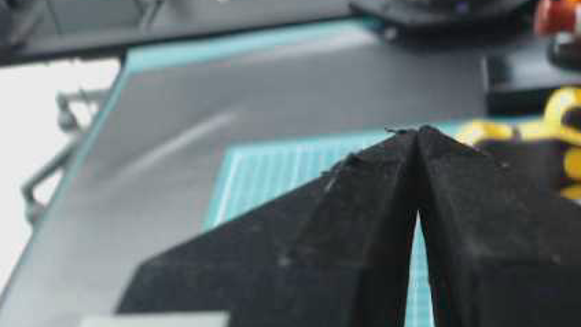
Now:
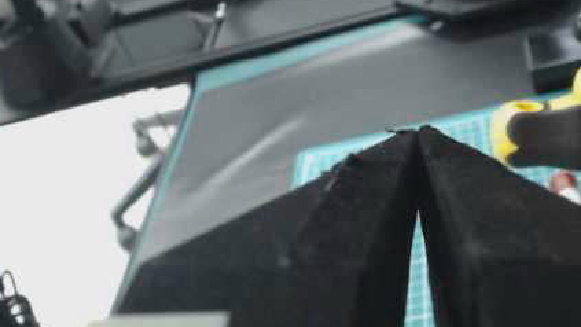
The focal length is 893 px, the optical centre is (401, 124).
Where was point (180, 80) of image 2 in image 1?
[109, 56]
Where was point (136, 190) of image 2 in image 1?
[50, 166]
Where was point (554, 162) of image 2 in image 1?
hidden
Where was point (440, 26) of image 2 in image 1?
[394, 35]
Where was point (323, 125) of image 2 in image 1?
[258, 123]
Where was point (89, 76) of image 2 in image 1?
[11, 39]
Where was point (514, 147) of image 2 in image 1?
hidden
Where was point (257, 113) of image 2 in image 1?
[188, 102]
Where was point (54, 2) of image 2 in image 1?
out of view
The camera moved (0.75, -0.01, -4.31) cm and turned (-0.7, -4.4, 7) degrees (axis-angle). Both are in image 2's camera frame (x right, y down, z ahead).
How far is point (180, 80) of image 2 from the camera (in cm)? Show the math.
In image 1: (109, 56)
Lens distortion: small
With the camera's turn undone = (109, 56) rotated by (0.7, 4.4, -7) degrees = (176, 78)
Parallax in x = 176 − 180 = -4 px, too small to triangulate
Depth ≈ 87.4 cm
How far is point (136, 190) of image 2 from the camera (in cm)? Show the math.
In image 1: (50, 166)
Lens distortion: small
With the camera's turn undone = (50, 166) rotated by (0.7, 4.4, -7) degrees = (134, 191)
Parallax in x = 134 − 136 = -2 px, too small to triangulate
Depth ≈ 191.1 cm
